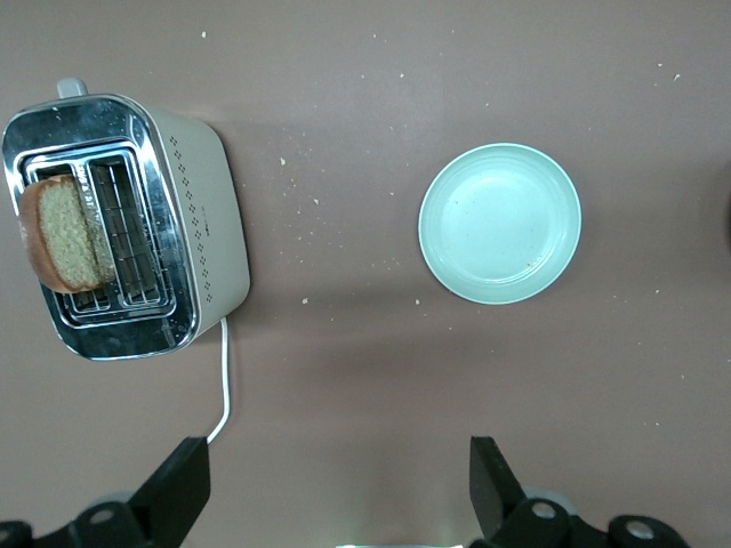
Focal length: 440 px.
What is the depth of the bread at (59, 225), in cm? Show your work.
Actual size ≈ 10.0 cm
Edge pixels: (46, 179), (79, 291)
Apparent size = √((79 - 46)² + (291 - 179)²) = 117 px
Depth = focal length · actual size / apparent size = 440 · 10.0 / 117 = 37.6 cm
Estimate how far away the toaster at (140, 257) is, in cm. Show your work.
Actual size ≈ 24.2 cm
Edge pixels: (96, 94), (166, 352)
Apparent size = √((166 - 96)² + (352 - 94)²) = 267 px
Depth = focal length · actual size / apparent size = 440 · 24.2 / 267 = 39.9 cm
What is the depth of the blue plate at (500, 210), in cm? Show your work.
Actual size ≈ 19.7 cm
Edge pixels: (419, 224), (580, 224)
Apparent size = 580 - 419 = 161 px
Depth = focal length · actual size / apparent size = 440 · 19.7 / 161 = 53.8 cm
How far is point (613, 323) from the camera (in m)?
0.582
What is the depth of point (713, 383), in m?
0.591
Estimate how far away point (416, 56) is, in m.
0.528
